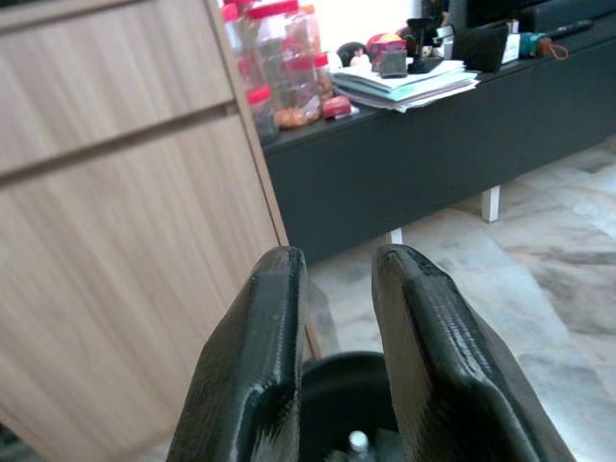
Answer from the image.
Could you estimate how far the spot at pixel (164, 397) is from the camera? Answer in centimeters.
Answer: 82.4 cm
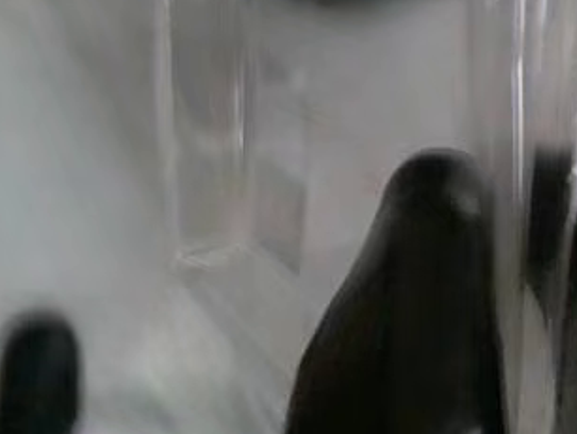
Could you estimate how far the spot at pixel (91, 297) is from the camera? Answer in centimeters.
Answer: 71.7 cm
